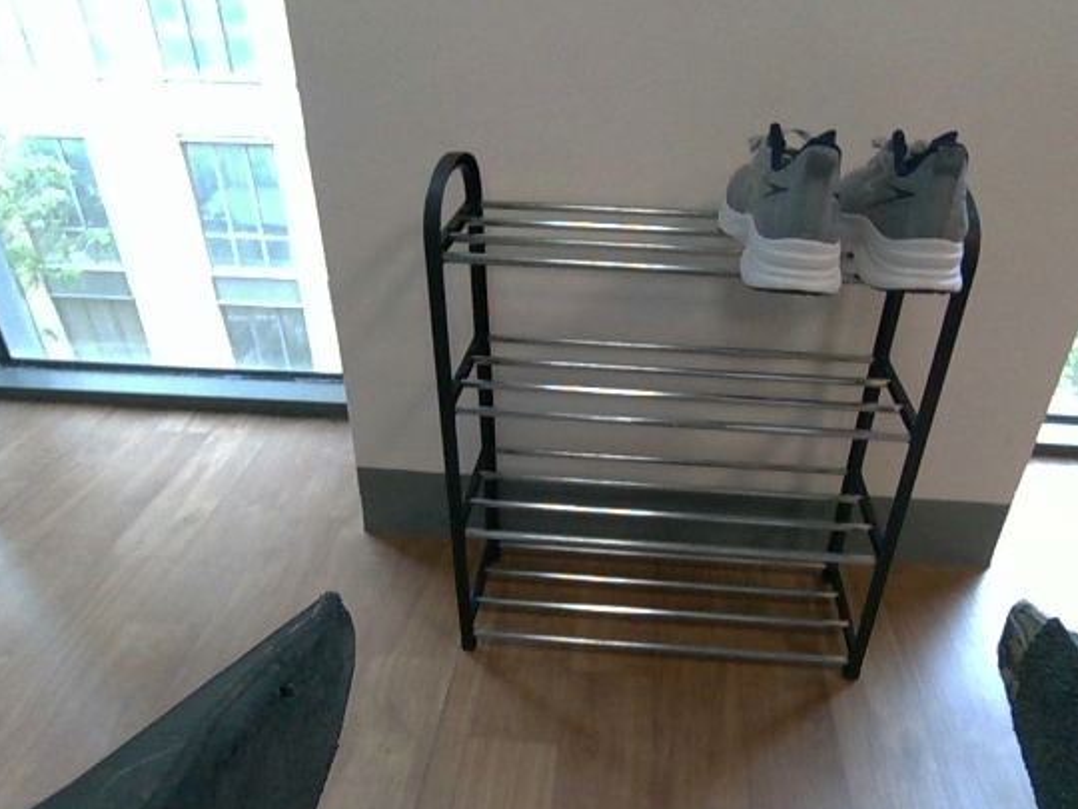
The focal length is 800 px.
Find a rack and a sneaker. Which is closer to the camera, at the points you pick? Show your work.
Rack: at (675, 582), depth: about 101.0 cm
Sneaker: at (907, 198), depth: about 62.4 cm
Depths: 62.4 < 101.0
Closer: sneaker
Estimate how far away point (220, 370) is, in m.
1.54
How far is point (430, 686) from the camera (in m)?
0.89
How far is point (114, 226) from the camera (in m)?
1.41
